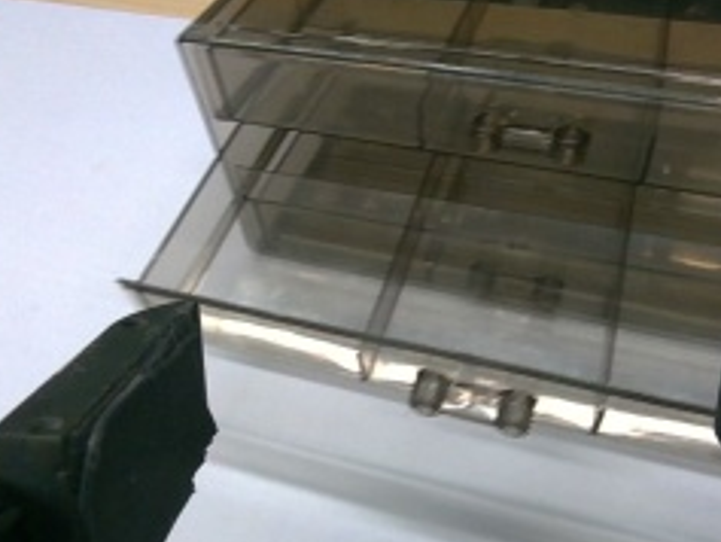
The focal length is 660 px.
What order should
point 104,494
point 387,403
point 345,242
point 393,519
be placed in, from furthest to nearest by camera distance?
1. point 345,242
2. point 387,403
3. point 393,519
4. point 104,494

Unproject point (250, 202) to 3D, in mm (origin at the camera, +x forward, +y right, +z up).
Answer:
(267, -43, 27)

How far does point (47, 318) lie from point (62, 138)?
0.425 ft

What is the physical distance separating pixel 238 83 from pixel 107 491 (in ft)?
0.594

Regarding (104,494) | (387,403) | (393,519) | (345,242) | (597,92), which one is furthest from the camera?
(345,242)

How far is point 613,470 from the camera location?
212mm

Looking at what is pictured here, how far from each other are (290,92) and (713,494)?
190mm

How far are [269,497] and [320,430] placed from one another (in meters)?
0.029

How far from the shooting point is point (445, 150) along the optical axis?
218mm

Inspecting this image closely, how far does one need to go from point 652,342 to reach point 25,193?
0.302 metres

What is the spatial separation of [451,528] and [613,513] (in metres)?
0.052

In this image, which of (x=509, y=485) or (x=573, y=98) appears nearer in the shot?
(x=573, y=98)

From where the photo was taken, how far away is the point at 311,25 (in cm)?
26.4

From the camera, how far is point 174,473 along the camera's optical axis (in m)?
0.085

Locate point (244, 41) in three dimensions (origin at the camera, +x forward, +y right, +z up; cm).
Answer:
(21.7, -3.6, 7.3)

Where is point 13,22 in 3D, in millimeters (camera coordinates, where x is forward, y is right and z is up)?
(470, -235, 168)

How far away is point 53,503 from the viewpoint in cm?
6.5

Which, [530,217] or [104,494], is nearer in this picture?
[104,494]

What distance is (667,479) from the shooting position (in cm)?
20.8

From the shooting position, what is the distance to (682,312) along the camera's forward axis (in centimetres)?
22.9

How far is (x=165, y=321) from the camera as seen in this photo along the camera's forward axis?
89mm

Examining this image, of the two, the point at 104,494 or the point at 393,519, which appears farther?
the point at 393,519

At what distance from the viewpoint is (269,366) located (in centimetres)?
25.6
